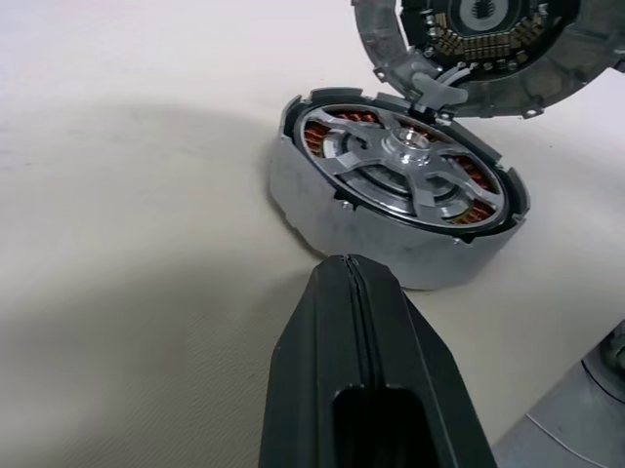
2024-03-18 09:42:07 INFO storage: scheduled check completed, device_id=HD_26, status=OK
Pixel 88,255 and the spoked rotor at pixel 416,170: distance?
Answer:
9.9 centimetres
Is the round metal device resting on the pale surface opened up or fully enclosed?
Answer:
Opened up, with its interior exposed
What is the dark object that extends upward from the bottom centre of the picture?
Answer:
It is the gripper of the robot or hand-held device.
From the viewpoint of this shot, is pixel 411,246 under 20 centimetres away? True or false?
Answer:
true
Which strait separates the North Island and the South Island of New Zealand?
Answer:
Cook Strait
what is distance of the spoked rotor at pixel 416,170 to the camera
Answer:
12.4 centimetres
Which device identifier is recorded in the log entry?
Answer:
The recorded device identifier is HD_26.
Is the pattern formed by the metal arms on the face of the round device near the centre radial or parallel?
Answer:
Radial
